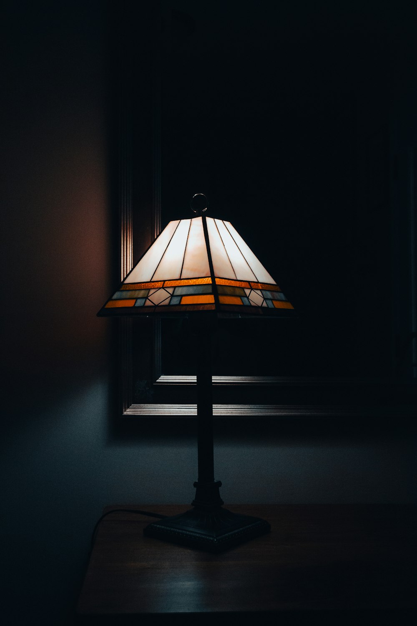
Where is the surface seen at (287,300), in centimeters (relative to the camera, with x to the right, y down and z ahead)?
(14, -2, 82)

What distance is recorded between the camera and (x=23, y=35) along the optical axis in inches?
42.0

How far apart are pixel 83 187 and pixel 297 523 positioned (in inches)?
34.7

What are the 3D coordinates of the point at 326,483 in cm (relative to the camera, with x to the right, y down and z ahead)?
(28, 41, 108)

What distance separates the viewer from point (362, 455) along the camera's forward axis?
109 centimetres

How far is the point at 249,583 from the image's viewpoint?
65 centimetres

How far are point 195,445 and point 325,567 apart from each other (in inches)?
17.5

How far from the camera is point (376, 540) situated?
80 cm

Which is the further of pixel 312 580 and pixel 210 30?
pixel 210 30

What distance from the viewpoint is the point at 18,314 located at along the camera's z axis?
3.38 ft

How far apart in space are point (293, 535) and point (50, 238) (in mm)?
817

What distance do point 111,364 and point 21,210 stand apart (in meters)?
0.41

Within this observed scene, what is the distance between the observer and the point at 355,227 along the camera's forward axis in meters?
1.11

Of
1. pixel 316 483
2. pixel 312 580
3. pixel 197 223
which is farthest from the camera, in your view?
pixel 316 483

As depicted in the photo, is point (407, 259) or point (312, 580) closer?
point (312, 580)

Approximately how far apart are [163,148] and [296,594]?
960 mm

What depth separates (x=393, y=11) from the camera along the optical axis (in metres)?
1.13

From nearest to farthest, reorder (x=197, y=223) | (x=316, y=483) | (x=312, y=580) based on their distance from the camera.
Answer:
1. (x=312, y=580)
2. (x=197, y=223)
3. (x=316, y=483)

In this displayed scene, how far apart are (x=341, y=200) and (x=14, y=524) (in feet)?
3.52

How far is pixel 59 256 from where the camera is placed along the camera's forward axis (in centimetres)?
107

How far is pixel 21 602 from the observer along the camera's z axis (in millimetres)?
1018

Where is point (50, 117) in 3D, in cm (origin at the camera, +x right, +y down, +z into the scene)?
(-38, -47, 109)

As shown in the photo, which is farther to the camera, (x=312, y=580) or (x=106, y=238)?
(x=106, y=238)
